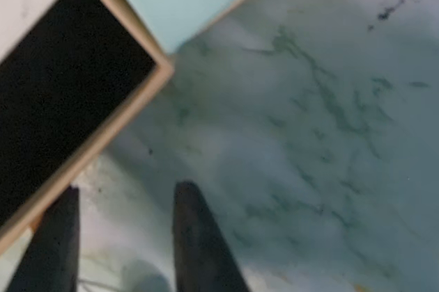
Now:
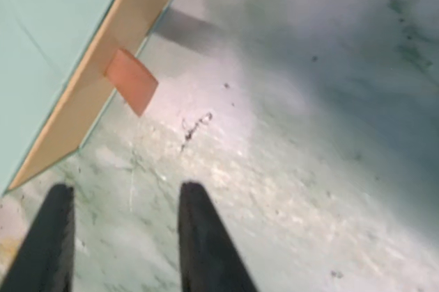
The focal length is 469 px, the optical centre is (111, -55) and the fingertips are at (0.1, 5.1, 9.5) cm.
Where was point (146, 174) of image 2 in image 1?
[297, 60]
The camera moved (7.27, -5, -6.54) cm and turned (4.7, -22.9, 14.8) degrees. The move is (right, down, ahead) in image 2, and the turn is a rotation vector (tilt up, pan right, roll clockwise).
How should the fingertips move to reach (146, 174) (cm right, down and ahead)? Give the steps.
Match in image 1: (297, 60)
Lens distortion: small
Corrected for the turn = (297, 60) rotated by (-4.7, 22.9, -14.8) degrees = (622, 46)
Shift in x = 622 - 146 = 476 px
Pixels from centre = 622 - 111 = 511 px
Depth = (focal length * move right - pixels from centre * move ahead) / shift = (469 * 7.27 - 511 * (-6.54)) / 476 = (3409.63 - (-3341.94)) / 476 = 6751.57 / 476 = 14.2 cm
Right of the camera ≈ 1.1 cm
Down from the camera ≈ 6.5 cm
From the fingertips = (right, down, depth) - fingertips = (1.1, 6.5, 14.2) - (0.1, 5.1, 9.5) = (1.0, 1.4, 4.7) cm
Would the fingertips close on that exact spot? no
